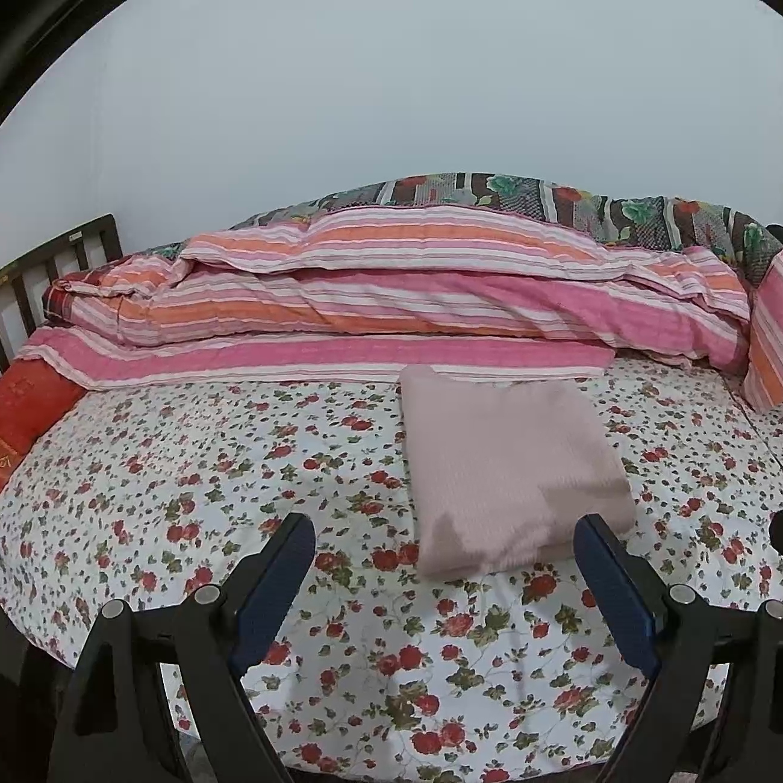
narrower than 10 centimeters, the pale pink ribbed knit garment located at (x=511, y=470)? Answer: no
